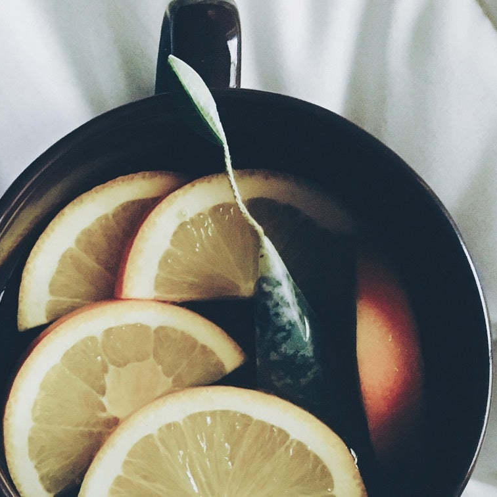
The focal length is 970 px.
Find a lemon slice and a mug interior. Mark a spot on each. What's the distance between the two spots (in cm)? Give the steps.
Lemon slice: at (223, 449), depth ≈ 20.1 cm
Mug interior: at (252, 146), depth ≈ 22.0 cm
Gap in the image plane ≈ 6.5 cm
Depth gap = 22.0 − 20.1 = 1.9 cm
Distance = √(gap in the image plane² + depth gap²) = √(6.5² + 1.9²) = 6.8 cm
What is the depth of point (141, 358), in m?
0.210
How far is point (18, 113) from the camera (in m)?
0.237
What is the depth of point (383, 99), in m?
0.241
